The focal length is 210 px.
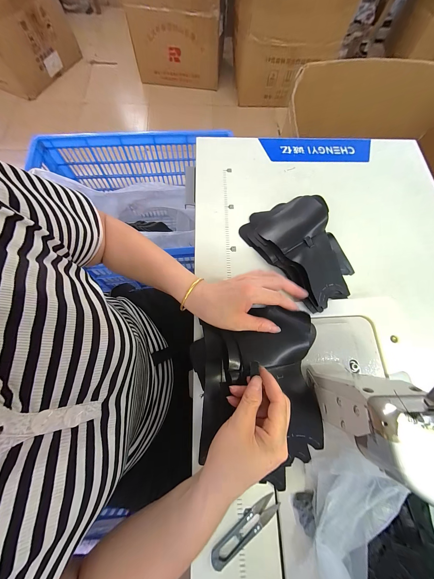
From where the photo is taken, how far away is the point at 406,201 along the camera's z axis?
1.444ft

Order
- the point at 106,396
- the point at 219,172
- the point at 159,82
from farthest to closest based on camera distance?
the point at 159,82
the point at 219,172
the point at 106,396

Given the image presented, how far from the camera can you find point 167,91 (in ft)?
5.85

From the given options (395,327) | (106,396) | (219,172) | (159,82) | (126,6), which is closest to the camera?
(106,396)

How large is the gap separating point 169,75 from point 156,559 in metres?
2.47

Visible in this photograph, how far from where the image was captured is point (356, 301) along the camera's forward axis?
354 millimetres

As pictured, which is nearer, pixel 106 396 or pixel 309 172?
pixel 106 396

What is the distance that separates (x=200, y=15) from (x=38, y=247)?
2080 mm

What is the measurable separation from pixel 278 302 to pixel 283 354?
7.7cm

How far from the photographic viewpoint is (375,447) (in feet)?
0.53

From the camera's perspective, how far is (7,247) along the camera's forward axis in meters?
0.16

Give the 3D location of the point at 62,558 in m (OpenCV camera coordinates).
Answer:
(-0.117, 0.205, 0.156)

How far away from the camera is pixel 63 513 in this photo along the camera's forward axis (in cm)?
15.3

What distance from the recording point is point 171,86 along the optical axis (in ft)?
5.72

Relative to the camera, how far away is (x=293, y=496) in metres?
0.27

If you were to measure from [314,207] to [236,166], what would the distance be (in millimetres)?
209

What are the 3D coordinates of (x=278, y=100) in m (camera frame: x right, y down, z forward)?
(0.495, -1.494, 1.682)

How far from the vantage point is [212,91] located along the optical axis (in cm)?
175.2

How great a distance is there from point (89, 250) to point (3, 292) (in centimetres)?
13.8

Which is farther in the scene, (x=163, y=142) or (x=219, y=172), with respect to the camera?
(x=163, y=142)

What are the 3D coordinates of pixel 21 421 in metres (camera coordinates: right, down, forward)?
(-0.137, 0.094, 0.146)

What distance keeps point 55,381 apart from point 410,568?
0.42 metres

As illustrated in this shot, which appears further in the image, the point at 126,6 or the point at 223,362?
the point at 126,6
